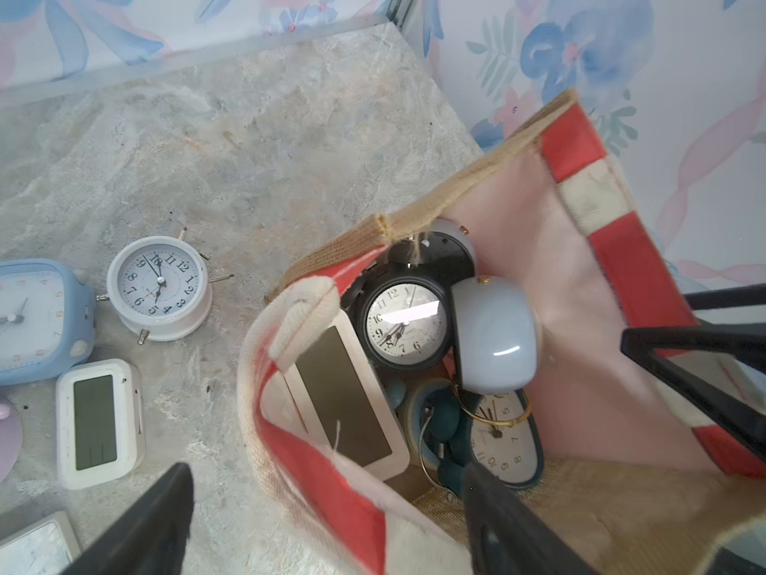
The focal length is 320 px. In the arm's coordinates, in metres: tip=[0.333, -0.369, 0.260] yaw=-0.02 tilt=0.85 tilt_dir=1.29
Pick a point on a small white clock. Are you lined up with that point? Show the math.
Small white clock: at (98, 422)
Where the gripper would land, going straight down: (266, 434)
Error right in the picture ~ -0.136 m
Error up in the picture ~ 0.011 m
Picture right, in the arm's axes = (cos(yaw), sin(yaw)) = (cos(-0.02), sin(-0.02)) = (1.000, -0.020)
Picture up, in the arm's axes = (-sin(yaw), cos(yaw)) = (0.020, 1.000)
Move = error right * picture right + error up * picture up = -0.136 * (1.000, -0.020) + 0.011 * (0.020, 1.000) = (-0.136, 0.014) m
Goal = tip + move = (0.333, -0.369) + (-0.136, 0.014) = (0.197, -0.355) m
Length of the move = sqrt((-0.136)**2 + 0.014**2) = 0.137 m
Lined up (within 0.02 m)? 0.137 >= 0.02, so no
